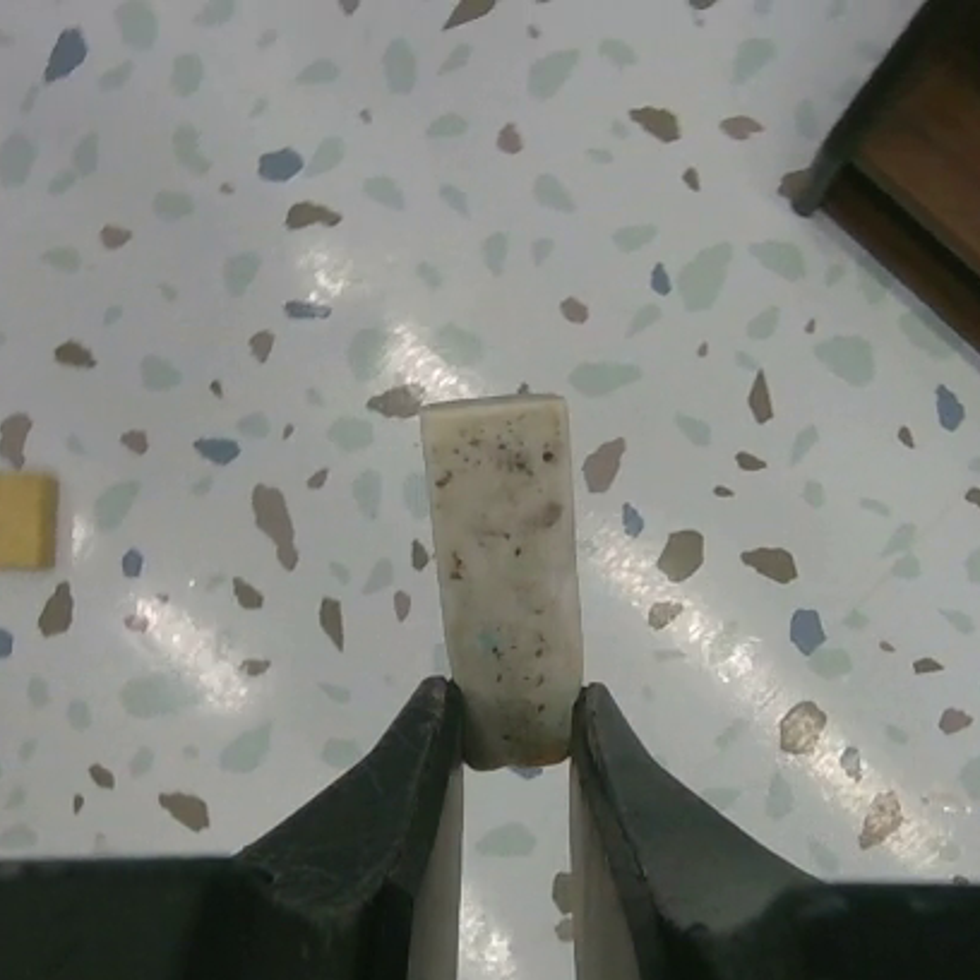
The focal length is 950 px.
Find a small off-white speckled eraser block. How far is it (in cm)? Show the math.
Location: (498, 455)
Opposite edges: (493, 400), (516, 765)
Size in pixels = √((516 − 493)² + (765 − 400)²) = 366 px
Real size ≈ 5.0 cm
Depth = focal length × real size / size in pixels = 950 × 5.0 / 366 = 13.0 cm
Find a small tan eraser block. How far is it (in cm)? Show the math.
Location: (18, 503)
Opposite edges: (16, 471), (16, 568)
Size in pixels = 568 − 471 = 97 px
Real size ≈ 3.3 cm
Depth = focal length × real size / size in pixels = 950 × 3.3 / 97 = 32.3 cm
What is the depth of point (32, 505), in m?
0.32
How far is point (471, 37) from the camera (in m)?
0.34
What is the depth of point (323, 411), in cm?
32.9
